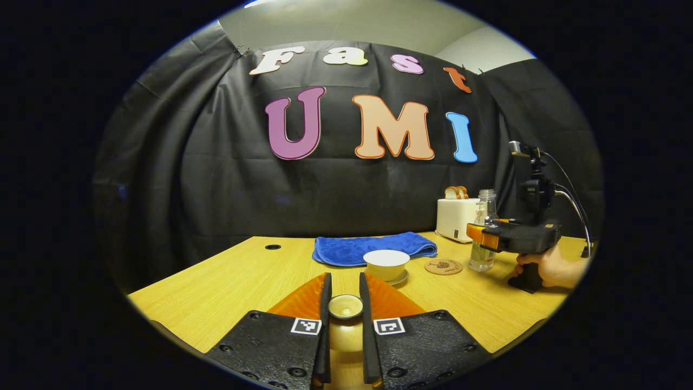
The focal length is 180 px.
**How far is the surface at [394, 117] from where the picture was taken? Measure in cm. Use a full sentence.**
Looking through the camera, the surface at [394, 117] is about 62.5 cm away.

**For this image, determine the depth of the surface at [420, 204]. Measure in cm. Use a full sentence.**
In camera coordinates, the surface at [420, 204] has a depth of 65.2 cm.

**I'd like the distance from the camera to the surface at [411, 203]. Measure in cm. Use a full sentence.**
As far as I can tell, the surface at [411, 203] is 65.1 cm from the camera.

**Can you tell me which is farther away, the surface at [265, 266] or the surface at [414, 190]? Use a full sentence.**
Comparing the surface at [265, 266] with the surface at [414, 190], the object at greater depth is the surface at [414, 190].

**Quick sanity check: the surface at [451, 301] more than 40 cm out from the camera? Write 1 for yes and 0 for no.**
0

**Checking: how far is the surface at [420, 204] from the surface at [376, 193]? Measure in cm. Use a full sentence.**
The straight-line distance between the surface at [420, 204] and the surface at [376, 193] is 19.5 cm.

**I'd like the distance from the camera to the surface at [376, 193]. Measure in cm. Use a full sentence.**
The surface at [376, 193] appears at a camera distance of 64.1 cm.

